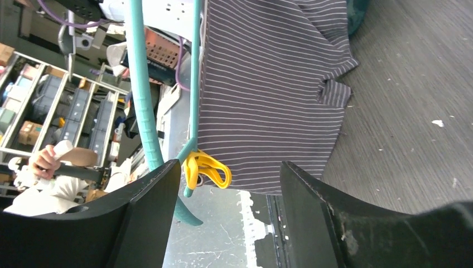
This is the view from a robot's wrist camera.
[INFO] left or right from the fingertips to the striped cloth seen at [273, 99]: right
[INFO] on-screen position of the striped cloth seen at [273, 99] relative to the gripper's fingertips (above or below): above
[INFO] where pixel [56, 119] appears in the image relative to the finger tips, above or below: above
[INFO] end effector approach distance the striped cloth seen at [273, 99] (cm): 14.0
